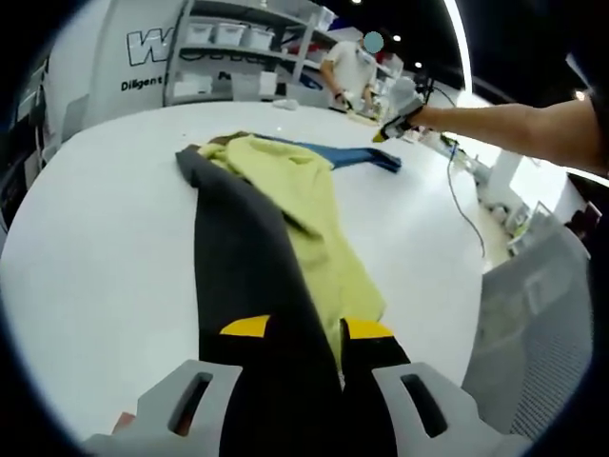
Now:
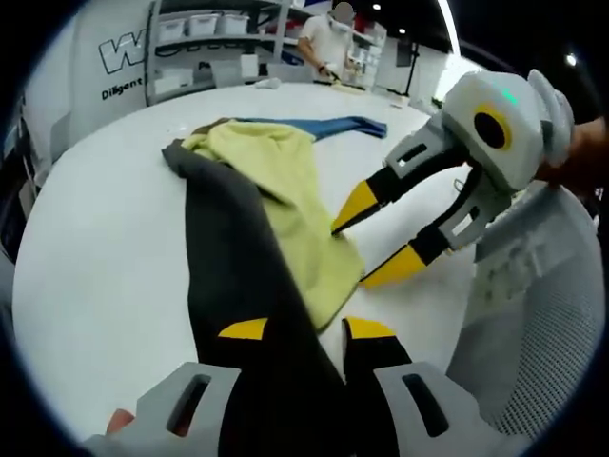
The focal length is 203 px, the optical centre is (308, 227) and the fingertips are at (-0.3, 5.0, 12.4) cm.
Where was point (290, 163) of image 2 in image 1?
[311, 189]
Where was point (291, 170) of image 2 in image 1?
[312, 197]
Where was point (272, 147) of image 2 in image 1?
[292, 169]
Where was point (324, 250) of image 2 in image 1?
[344, 284]
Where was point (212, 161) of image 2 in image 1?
[230, 174]
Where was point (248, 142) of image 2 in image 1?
[268, 161]
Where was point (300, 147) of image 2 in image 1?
[319, 173]
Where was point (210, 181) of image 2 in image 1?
[228, 194]
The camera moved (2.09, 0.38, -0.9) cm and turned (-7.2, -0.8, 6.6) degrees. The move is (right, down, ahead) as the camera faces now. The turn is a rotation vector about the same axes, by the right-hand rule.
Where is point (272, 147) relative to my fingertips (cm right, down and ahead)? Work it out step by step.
Match in image 1: (292, 169)
Lens distortion: too large to triangulate
Depth ≈ 26.7 cm
Right of the camera ≈ -5.1 cm
Down from the camera ≈ -11.4 cm
Offset = (right, down, depth) - fingertips = (-5.1, -11.4, 26.7) - (-0.3, 5.0, 12.4) = (-4.8, -16.4, 14.3) cm
If I closed now, would that point be between the fingertips? no
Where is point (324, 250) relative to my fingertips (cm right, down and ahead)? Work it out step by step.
Match in image 1: (344, 284)
Lens distortion: small
With the camera's turn undone = (344, 284) rotated by (7.2, 0.8, -6.6) degrees = (351, 253)
Parallax in x = 351 - 324 = 27 px
Pixels from centre = 351 - 308 = 43 px
Depth = (focal length * move right - pixels from centre * move ahead) / parallax = (203 * 2.09 - 43 * (-0.9)) / 27 = (424.27 - (-38.7)) / 27 = 462.97 / 27 = 17.1 cm
Right of the camera = (x - centre x) * depth / focal length = (324 - 308) * 17.1 / 203 = 1.3 cm
Down from the camera = (y - centre y) * depth / focal length = (250 - 227) * 17.1 / 203 = 1.9 cm
Offset = (right, down, depth) - fingertips = (1.3, 1.9, 17.1) - (-0.3, 5.0, 12.4) = (1.6, -3.1, 4.7) cm
If I closed now, would that point be between the fingertips? no
